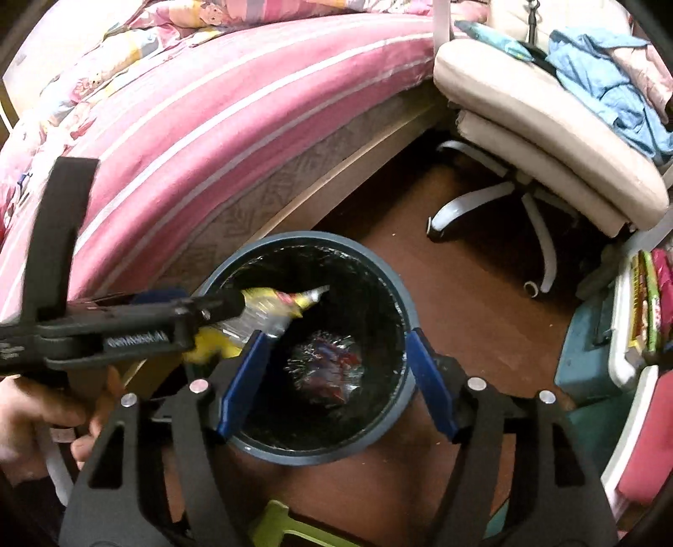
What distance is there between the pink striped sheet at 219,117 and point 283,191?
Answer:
About 6.4 inches.
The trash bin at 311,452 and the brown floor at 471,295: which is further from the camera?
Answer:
The brown floor.
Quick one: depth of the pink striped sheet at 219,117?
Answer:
About 9.8 inches.
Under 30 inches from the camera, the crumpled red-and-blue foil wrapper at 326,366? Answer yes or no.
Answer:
Yes.
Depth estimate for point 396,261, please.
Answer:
About 25.1 inches.
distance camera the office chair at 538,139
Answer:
About 9.6 inches.
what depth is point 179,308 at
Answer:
About 4.0 inches.
